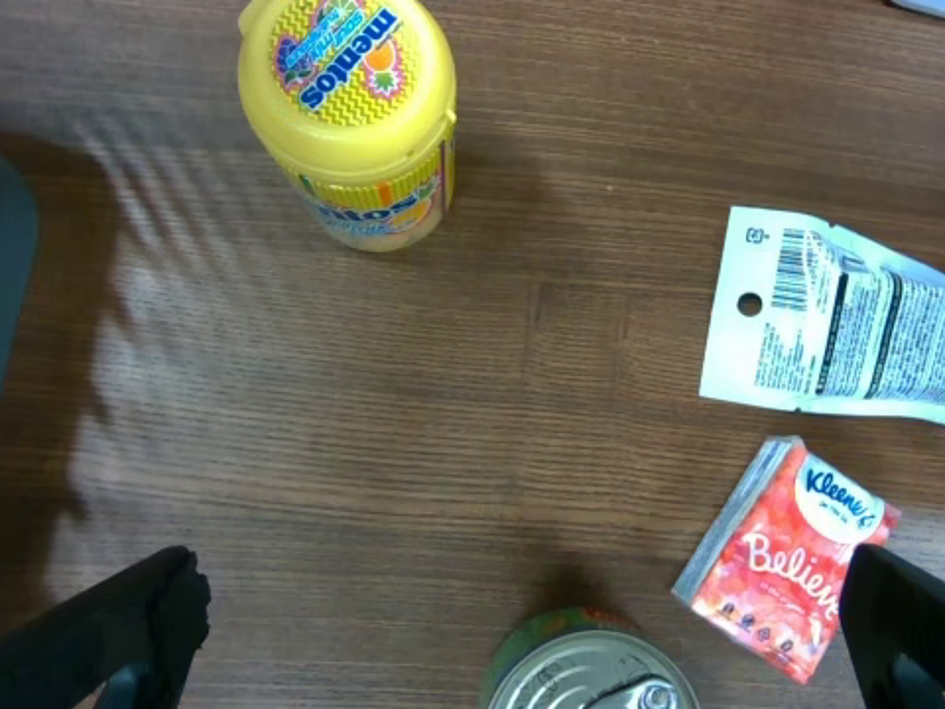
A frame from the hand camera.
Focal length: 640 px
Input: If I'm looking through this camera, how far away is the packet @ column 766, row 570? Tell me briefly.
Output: Close to 22.2 cm.
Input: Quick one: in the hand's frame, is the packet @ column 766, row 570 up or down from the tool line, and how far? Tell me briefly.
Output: The gripper should go 9.3 cm down.
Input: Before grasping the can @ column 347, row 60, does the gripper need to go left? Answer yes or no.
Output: yes
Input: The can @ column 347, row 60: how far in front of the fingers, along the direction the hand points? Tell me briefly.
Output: The can @ column 347, row 60: 10.7 cm.
